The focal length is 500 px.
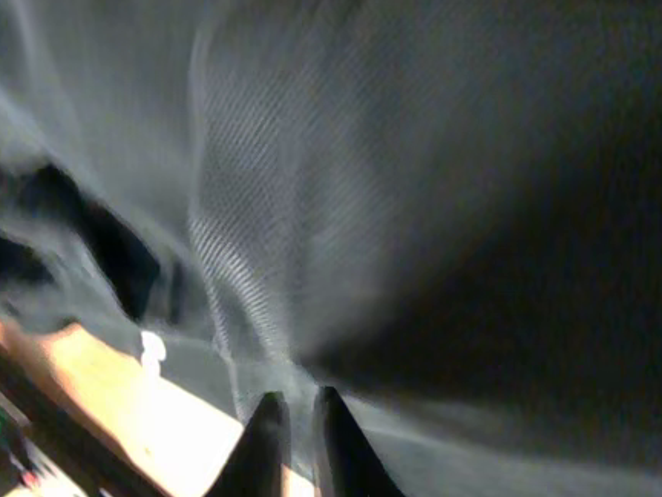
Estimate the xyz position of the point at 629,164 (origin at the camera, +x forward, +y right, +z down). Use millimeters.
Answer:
(83, 48, -13)

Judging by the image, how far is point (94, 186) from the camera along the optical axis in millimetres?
155

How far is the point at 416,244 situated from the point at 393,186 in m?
0.013

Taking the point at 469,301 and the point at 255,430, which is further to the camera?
the point at 469,301

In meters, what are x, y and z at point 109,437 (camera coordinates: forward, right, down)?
(0.307, -0.141, 0.121)

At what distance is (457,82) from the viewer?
88mm

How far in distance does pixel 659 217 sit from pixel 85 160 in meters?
0.146

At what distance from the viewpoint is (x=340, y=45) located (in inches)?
3.62

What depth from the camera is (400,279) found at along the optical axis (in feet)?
0.357

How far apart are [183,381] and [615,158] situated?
0.548ft

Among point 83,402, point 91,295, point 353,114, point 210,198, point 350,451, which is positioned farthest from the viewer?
point 83,402

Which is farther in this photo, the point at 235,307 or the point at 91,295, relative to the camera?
the point at 91,295

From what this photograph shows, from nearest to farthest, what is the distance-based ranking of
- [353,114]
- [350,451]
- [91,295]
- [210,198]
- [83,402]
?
[350,451] < [353,114] < [210,198] < [91,295] < [83,402]

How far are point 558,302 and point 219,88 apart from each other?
8.2 cm

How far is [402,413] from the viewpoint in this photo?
12.3 cm

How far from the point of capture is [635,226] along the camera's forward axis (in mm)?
86

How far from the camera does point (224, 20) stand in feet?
0.340

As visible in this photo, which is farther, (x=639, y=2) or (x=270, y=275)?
(x=270, y=275)

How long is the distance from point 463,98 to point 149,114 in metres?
0.081

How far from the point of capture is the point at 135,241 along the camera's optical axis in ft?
0.532

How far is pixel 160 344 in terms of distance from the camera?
18.8cm

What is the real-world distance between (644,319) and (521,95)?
0.046 m

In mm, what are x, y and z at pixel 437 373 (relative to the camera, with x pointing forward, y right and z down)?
(114, 24, 28)
